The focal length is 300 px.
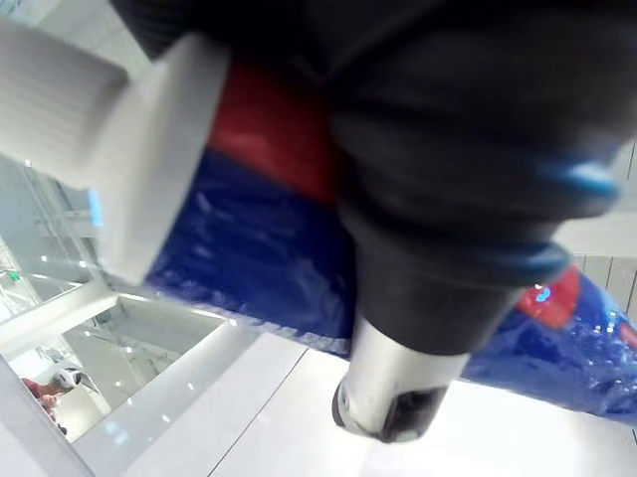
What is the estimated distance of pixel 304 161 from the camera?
0.06m

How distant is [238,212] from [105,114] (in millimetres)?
29

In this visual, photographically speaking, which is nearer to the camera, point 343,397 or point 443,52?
point 443,52

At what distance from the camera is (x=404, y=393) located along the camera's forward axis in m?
0.08

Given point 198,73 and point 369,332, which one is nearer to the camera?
point 198,73

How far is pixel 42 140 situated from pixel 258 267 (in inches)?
1.83

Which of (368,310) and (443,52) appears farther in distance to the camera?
(368,310)

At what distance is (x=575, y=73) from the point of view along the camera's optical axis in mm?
42

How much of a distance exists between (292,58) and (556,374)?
12.0 centimetres

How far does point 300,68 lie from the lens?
0.06 meters

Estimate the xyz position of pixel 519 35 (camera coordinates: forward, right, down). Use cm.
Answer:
(4.0, 2.6, -2.9)

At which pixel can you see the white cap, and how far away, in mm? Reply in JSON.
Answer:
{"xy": [90, 129], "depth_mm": 56}

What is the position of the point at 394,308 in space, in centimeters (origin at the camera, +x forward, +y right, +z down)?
(6.7, 1.5, 1.3)

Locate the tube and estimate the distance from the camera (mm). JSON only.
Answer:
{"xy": [250, 249], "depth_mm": 68}

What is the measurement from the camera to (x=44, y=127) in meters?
0.05

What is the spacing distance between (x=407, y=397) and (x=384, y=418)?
11 millimetres

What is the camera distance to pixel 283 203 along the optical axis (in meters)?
0.07

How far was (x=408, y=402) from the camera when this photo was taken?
0.269 feet

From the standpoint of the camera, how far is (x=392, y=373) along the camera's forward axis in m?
0.08
